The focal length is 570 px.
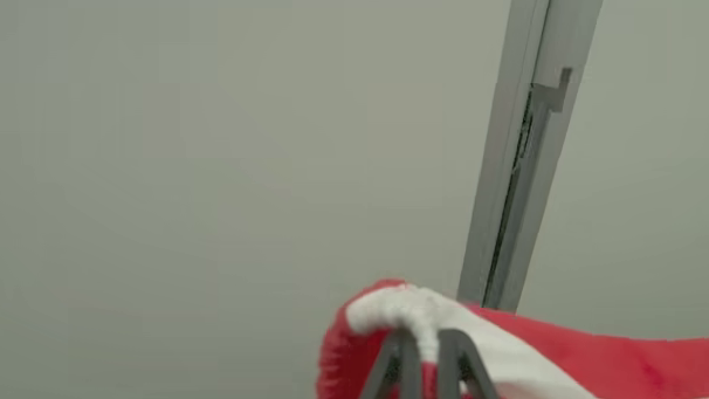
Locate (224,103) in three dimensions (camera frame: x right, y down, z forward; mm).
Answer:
(-91, -67, 450)

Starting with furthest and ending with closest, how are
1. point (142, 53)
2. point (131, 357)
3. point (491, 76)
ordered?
point (131, 357) → point (491, 76) → point (142, 53)

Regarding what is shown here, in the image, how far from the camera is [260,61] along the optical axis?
1.450ft

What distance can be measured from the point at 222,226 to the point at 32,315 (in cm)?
17.2

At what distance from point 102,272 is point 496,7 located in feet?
1.218

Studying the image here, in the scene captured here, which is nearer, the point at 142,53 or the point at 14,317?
the point at 142,53

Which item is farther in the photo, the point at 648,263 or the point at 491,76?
the point at 648,263

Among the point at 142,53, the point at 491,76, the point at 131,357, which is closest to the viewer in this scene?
the point at 142,53

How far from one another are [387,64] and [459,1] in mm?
69

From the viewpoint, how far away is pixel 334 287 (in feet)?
1.735

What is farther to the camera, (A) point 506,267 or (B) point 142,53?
(A) point 506,267

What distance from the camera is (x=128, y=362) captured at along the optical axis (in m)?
0.528

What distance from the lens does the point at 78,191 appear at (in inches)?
18.14

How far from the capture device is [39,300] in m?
0.491

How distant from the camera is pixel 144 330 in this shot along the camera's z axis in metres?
0.517

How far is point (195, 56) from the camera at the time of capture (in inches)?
17.13

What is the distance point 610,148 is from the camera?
0.506 meters

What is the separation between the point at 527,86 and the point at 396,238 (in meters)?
0.170

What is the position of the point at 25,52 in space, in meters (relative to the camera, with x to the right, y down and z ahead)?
(-0.208, -0.092, 0.419)

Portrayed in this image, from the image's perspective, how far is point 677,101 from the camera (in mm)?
494

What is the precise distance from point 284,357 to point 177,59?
0.277 meters

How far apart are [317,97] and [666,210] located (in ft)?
1.166

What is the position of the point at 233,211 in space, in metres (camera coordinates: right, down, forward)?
(-0.095, 0.011, 0.484)
